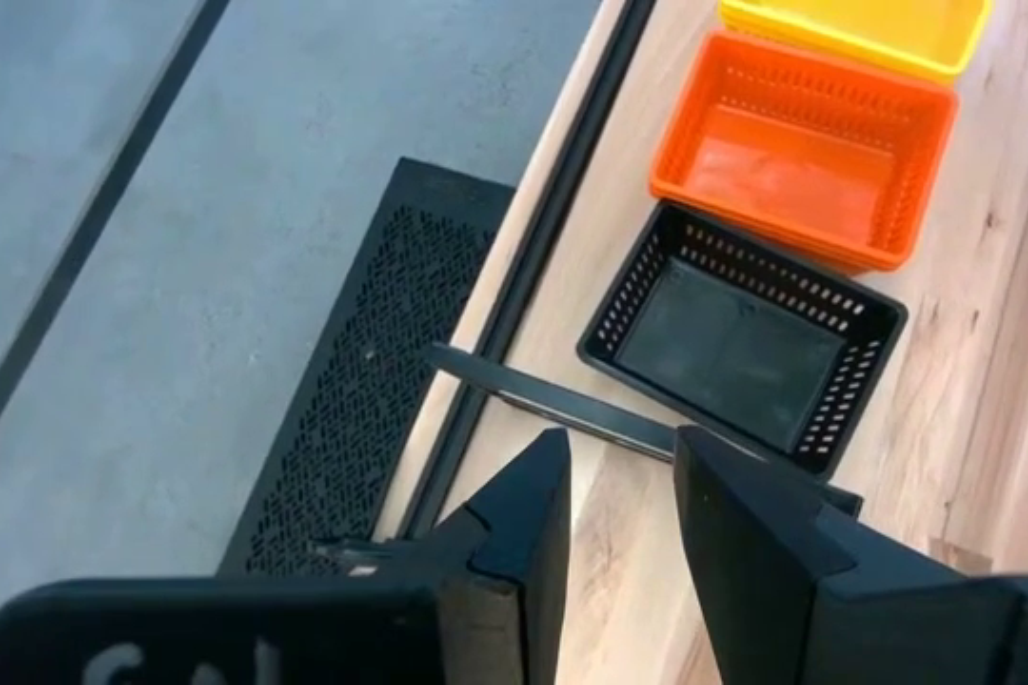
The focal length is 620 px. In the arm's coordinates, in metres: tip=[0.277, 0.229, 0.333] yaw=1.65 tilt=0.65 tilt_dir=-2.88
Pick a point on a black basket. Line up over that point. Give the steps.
Black basket: pixel (751, 339)
Going straight down, the gripper lands at: (646, 512)
Gap right in the image ≈ 0.074 m
Gap up in the image ≈ 0.108 m
Image right, in the arm's axes = (cos(yaw), sin(yaw)) = (cos(1.65), sin(1.65)) = (-0.079, 0.997)
Image up, in the arm's axes = (-sin(yaw), cos(yaw)) = (-0.997, -0.079)
Move = gap right * image right + gap up * image up = 0.074 * (-0.079, 0.997) + 0.108 * (-0.997, -0.079) = (-0.114, 0.065) m
Goal = tip + move = (0.277, 0.229) + (-0.114, 0.065) = (0.163, 0.294) m
Distance to move = sqrt((-0.114)^2 + 0.065^2) = 0.131 m
Lined up already (within 0.02 m)? 0.131 >= 0.02, so no
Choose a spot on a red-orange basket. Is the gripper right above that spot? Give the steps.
Red-orange basket: pixel (806, 139)
Going straight down, the gripper lands at: (646, 512)
Gap right in the image ≈ 0.121 m
Gap up in the image ≈ 0.246 m
Image right, in the arm's axes = (cos(yaw), sin(yaw)) = (cos(1.65), sin(1.65)) = (-0.079, 0.997)
Image up, in the arm's axes = (-sin(yaw), cos(yaw)) = (-0.997, -0.079)
Move = gap right * image right + gap up * image up = 0.121 * (-0.079, 0.997) + 0.246 * (-0.997, -0.079) = (-0.255, 0.101) m
Goal = tip + move = (0.277, 0.229) + (-0.255, 0.101) = (0.022, 0.330) m
Distance to move = sqrt((-0.255)^2 + 0.101^2) = 0.274 m
Lined up (within 0.02 m)? 0.274 >= 0.02, so no
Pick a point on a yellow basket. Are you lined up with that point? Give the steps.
Yellow basket: pixel (914, 37)
Going straight down, the gripper lands at: (646, 512)
Gap right in the image ≈ 0.183 m
Gap up in the image ≈ 0.286 m
Image right, in the arm's axes = (cos(yaw), sin(yaw)) = (cos(1.65), sin(1.65)) = (-0.079, 0.997)
Image up, in the arm's axes = (-sin(yaw), cos(yaw)) = (-0.997, -0.079)
Move = gap right * image right + gap up * image up = 0.183 * (-0.079, 0.997) + 0.286 * (-0.997, -0.079) = (-0.300, 0.160) m
Goal = tip + move = (0.277, 0.229) + (-0.300, 0.160) = (-0.023, 0.389) m
Distance to move = sqrt((-0.300)^2 + 0.160^2) = 0.340 m
Lined up (within 0.02 m)? 0.340 >= 0.02, so no
